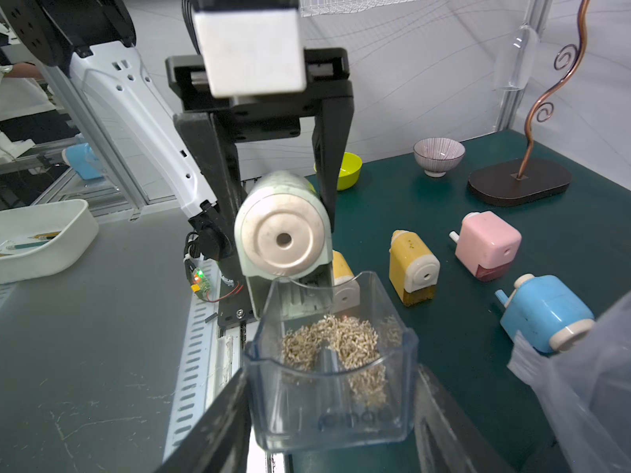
Out of the spot at [477, 219] and the spot at [131, 21], which one is the farther away?
Answer:
spot at [477, 219]
From the camera, how far is the spot at [385, 193] (millimetres)? Digits only.
Answer:
621
Can you tell how far the spot at [350, 40] is from the camera (millimetres)? Digits only.
Answer:
559
Which is the more faraway one, the spot at [432, 105] or the spot at [275, 390]?
Answer:
spot at [432, 105]
In three-dimensional space, how far apart are the spot at [131, 21] and the spot at [275, 390] (millimetres)? Digits only.
Answer:
410
Next, the distance between the spot at [350, 40] and the spot at [432, 105]. Report lengths in millimetres. Digits only.
Answer:
267
Quick one: depth of the spot at [451, 382] (millimetres)? Digits only.
Answer:
317
